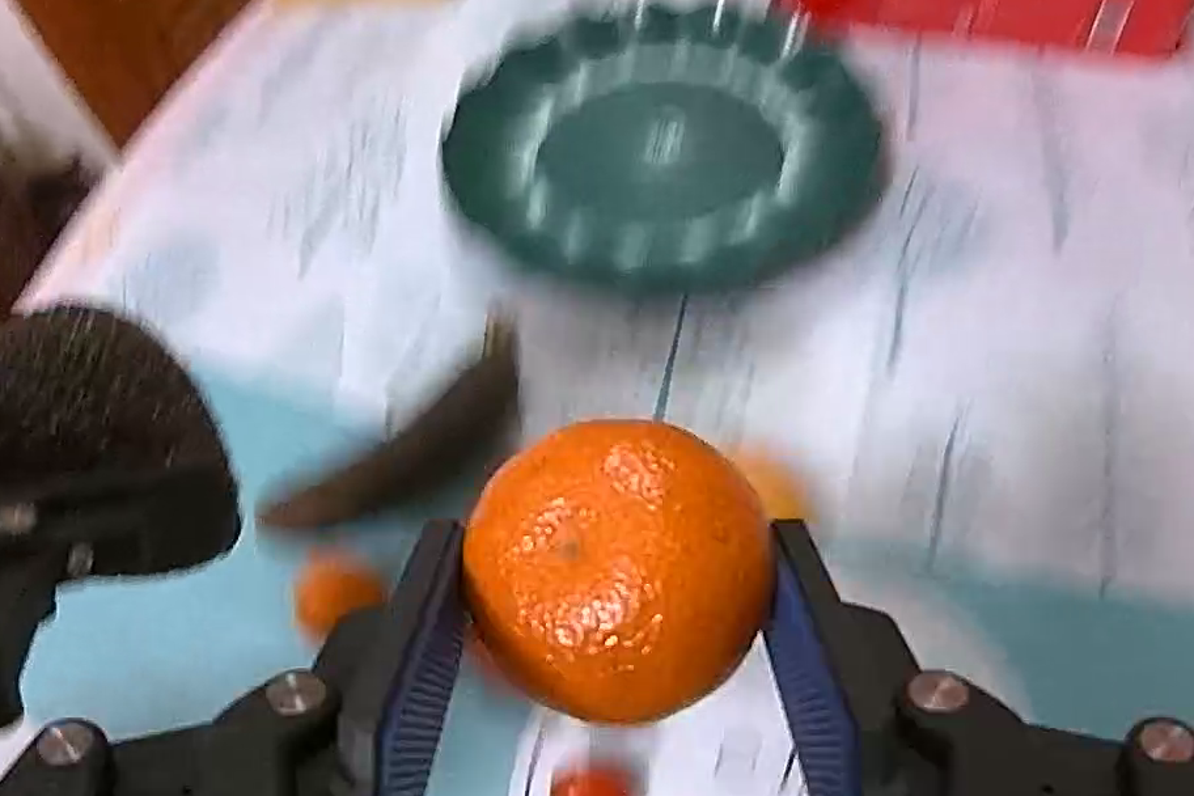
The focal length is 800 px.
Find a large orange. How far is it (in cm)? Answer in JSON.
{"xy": [621, 542], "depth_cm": 10.0}
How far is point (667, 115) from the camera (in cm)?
44.1
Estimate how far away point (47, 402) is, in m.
0.125
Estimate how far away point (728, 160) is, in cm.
41.6
